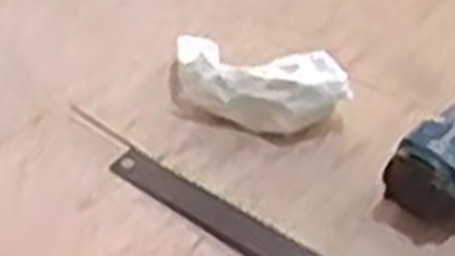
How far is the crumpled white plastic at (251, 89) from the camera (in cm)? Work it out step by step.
Endpoints: (175, 74), (350, 96)
Physical size ~ 14.9 cm
Apparent size = sqrt((350 - 175)**2 + (96 - 74)**2) = 176 px
Focal length ~ 1140 px
Distance = focal length * physical size / apparent size = 1140 * 14.9 / 176 = 96.5 cm
